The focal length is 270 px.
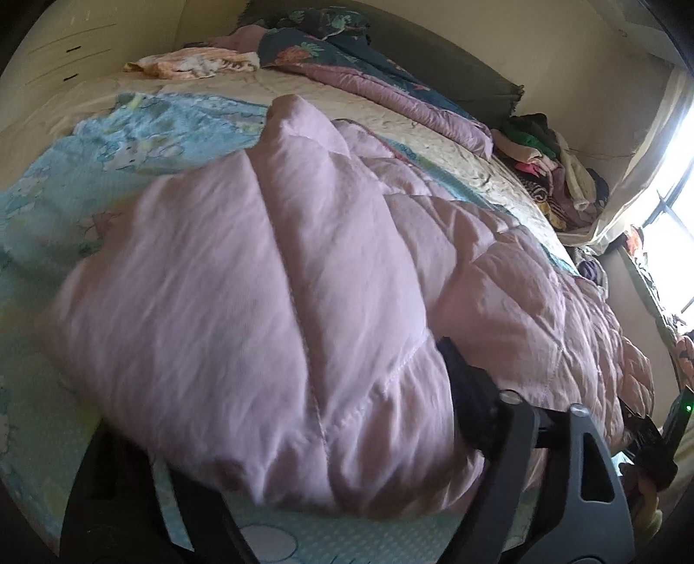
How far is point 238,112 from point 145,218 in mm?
460

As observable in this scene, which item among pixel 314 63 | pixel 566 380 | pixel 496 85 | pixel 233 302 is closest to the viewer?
pixel 233 302

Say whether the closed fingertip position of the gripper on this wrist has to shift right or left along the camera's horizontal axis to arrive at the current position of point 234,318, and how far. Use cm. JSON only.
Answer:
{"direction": "left", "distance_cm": 2.6}

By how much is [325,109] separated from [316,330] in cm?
70.8

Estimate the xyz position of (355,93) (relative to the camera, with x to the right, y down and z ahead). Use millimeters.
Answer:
(36, -773, 946)

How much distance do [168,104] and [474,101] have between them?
1956mm

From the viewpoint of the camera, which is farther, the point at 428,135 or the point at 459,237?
the point at 428,135

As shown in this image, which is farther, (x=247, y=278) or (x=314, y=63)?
(x=314, y=63)

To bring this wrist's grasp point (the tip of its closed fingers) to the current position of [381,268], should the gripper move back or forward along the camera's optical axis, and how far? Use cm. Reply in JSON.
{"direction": "back", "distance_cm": 4.9}

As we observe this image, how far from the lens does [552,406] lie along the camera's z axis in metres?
0.089

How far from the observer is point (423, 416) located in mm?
68

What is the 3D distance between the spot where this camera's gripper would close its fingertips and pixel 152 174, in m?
0.280

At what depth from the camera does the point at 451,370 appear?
0.084 meters

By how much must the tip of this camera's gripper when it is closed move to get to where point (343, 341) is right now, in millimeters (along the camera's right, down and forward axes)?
(-1, -18, -64)

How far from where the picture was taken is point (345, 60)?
2.911 ft

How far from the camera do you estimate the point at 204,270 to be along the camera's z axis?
0.060m

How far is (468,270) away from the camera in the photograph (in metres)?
0.132

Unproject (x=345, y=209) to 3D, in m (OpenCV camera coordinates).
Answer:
(0.000, -0.021, 0.084)

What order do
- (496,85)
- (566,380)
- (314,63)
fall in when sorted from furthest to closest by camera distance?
(496,85), (314,63), (566,380)

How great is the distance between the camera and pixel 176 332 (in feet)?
0.174

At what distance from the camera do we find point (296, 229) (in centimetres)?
7.4

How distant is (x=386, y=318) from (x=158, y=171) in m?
0.303

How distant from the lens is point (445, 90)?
1.451 metres

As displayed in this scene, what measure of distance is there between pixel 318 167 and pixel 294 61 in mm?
1192

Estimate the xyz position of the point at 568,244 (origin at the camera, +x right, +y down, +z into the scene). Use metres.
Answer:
(1.481, -0.212, 1.325)

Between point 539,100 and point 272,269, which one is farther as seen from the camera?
point 539,100
